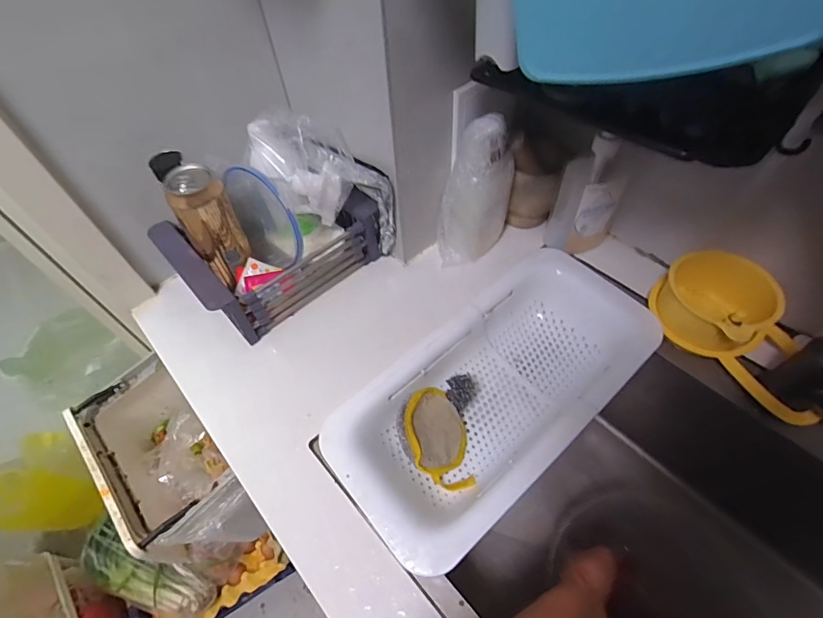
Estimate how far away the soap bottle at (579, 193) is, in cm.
56.7
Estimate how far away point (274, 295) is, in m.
0.525
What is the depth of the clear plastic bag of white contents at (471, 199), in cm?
55.5
